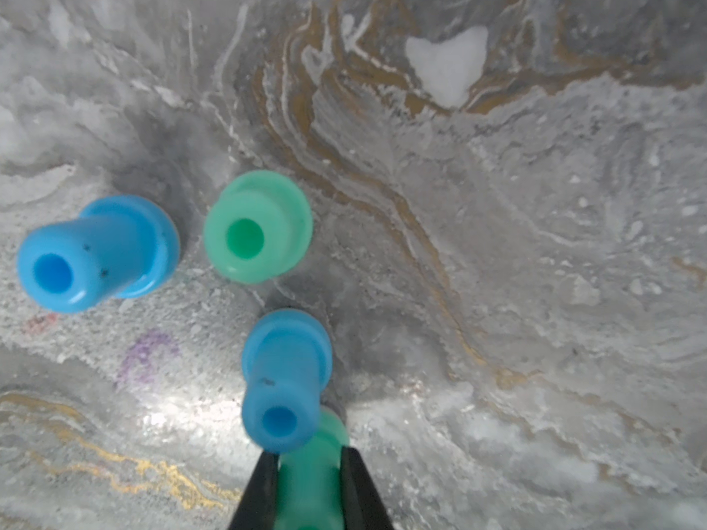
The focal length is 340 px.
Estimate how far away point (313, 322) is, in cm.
9.7
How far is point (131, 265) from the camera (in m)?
0.079
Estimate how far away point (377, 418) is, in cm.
11.4
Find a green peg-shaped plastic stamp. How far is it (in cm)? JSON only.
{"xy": [309, 522], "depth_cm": 7.6}
